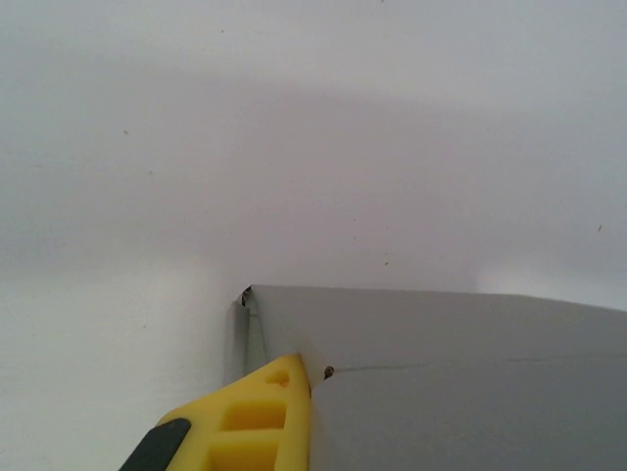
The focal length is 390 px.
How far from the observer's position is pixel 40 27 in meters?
0.19

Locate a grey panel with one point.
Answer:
(460, 384)

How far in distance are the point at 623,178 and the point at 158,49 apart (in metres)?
0.34

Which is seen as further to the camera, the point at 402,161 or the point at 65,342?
the point at 402,161

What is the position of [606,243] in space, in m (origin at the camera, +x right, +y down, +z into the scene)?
(0.214, 0.006, 0.275)

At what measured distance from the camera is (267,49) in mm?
229

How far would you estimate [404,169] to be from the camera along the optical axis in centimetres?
23.9

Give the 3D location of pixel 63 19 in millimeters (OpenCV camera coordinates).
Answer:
(-129, -113, 198)

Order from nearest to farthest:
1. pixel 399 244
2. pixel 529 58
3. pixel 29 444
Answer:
pixel 29 444
pixel 399 244
pixel 529 58

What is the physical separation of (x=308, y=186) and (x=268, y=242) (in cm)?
4.0

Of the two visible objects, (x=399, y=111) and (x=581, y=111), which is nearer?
(x=399, y=111)

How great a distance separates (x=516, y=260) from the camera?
0.25 m

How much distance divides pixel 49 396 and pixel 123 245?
71 millimetres

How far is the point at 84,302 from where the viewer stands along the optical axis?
0.17 metres

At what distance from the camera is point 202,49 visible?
217mm

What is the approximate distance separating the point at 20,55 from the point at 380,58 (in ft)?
0.66

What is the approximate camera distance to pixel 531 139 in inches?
10.84

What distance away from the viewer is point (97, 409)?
6.56 inches
